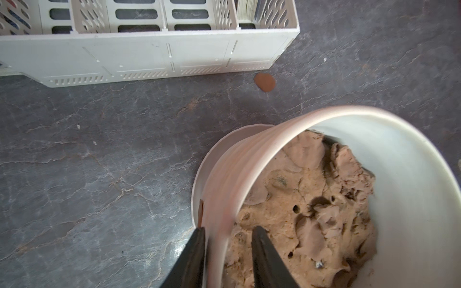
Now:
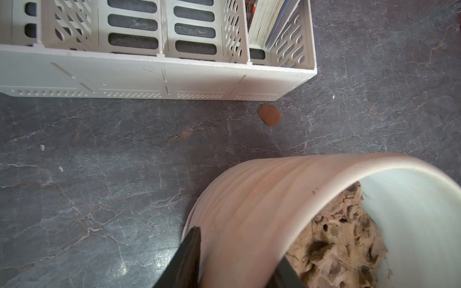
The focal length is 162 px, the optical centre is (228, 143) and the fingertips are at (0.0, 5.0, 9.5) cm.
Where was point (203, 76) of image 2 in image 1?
[201, 47]
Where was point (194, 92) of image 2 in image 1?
[195, 66]
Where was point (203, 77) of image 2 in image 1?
[201, 48]
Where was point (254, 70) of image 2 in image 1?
[243, 35]
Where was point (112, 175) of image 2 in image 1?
[135, 145]
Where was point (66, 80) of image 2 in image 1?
[92, 65]
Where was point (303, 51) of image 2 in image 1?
[286, 15]
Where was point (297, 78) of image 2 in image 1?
[283, 39]
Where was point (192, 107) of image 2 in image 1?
[195, 82]
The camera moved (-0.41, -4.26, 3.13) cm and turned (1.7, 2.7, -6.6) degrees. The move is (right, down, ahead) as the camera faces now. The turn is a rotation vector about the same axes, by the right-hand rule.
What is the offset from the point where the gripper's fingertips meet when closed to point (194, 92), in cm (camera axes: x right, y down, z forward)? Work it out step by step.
In image 1: (195, 66)
Lens distortion: small, but non-square pixels can throw off triangulation
Depth ≈ 20.2 cm
Right of the camera ≈ -4.2 cm
Down from the camera ≈ -6.0 cm
Offset = (right, down, depth) - fingertips = (-4.2, -6.0, 20.2) - (0.0, 5.0, 9.5) = (-4.2, -11.0, 10.7) cm
Between the fingers? no
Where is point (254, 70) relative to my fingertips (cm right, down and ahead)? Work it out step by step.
In image 1: (243, 35)
Lens distortion: small, but non-square pixels can throw off triangulation
Depth ≈ 16.1 cm
Right of the camera ≈ 2.6 cm
Down from the camera ≈ -6.7 cm
Offset = (right, down, depth) - fingertips = (2.6, -6.7, 16.1) - (0.0, 5.0, 9.5) = (2.6, -11.7, 6.6) cm
Between the fingers? no
